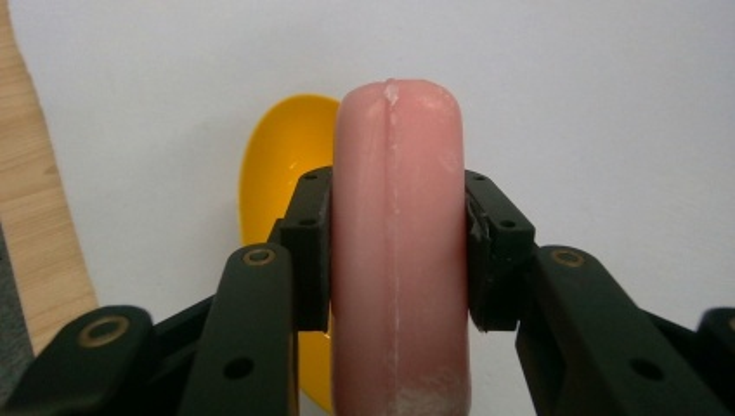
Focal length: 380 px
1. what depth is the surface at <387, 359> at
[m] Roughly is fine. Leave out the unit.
0.07
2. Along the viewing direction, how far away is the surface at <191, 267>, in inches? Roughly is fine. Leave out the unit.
7
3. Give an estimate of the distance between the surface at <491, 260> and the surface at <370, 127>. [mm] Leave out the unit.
36
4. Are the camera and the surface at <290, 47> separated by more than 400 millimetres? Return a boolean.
False
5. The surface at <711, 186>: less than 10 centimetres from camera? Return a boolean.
False
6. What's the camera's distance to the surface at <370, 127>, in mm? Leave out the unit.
77
